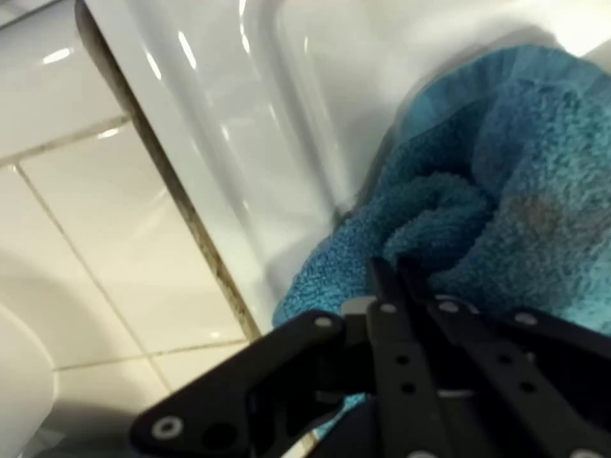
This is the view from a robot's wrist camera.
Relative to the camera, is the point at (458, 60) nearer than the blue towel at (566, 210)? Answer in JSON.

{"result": false}

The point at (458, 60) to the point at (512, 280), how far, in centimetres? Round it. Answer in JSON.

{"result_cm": 8}

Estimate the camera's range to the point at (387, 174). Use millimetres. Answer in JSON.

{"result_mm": 172}

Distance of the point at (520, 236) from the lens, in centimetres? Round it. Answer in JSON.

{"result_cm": 13}

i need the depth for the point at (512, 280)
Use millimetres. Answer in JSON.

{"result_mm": 129}

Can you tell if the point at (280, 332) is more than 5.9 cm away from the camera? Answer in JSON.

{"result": true}

